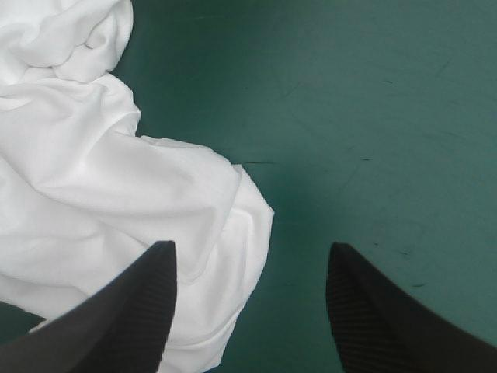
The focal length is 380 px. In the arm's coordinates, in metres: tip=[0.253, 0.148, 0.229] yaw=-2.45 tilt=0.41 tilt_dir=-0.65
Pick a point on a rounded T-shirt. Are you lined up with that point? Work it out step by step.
Rounded T-shirt: pixel (94, 179)
Where the gripper would land: (268, 223)
Offset right in the image ≈ -0.118 m
Offset up in the image ≈ 0.027 m
Image right, in the arm's axes = (cos(yaw), sin(yaw)) = (cos(-2.45), sin(-2.45)) = (-0.770, -0.638)
Image up, in the arm's axes = (-sin(yaw), cos(yaw)) = (0.638, -0.770)
Move = offset right × image right + offset up × image up = -0.118 × (-0.770, -0.638) + 0.027 × (0.638, -0.770) = (0.108, 0.054) m
Goal = tip + move = (0.253, 0.148) + (0.108, 0.054) = (0.361, 0.202) m
Length of the move = √(0.108² + 0.054²) = 0.121 m
Lined up (within 0.02 m)? 0.121 ≥ 0.02, so no
